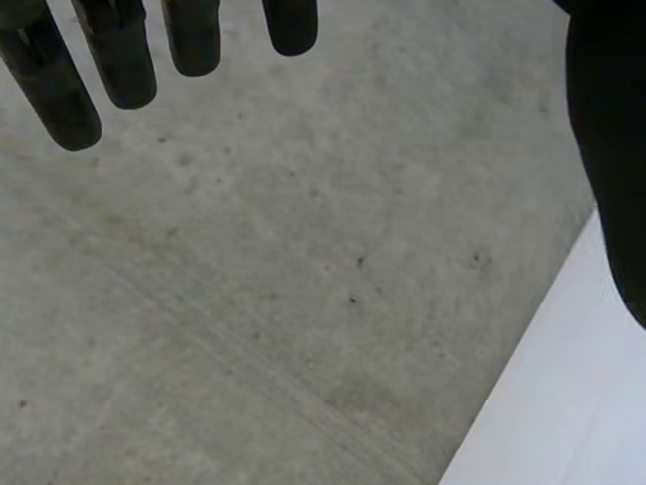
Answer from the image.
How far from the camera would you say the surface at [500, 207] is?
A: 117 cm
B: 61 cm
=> B
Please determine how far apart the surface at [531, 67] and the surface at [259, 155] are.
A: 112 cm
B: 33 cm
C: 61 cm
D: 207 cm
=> B
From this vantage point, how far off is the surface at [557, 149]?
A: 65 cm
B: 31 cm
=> A
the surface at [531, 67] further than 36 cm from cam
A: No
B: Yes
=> B
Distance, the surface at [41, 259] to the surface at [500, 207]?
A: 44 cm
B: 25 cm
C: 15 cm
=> A
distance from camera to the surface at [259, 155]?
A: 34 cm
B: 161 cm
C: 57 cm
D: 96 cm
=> C
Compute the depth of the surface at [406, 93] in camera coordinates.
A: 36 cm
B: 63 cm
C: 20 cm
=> B
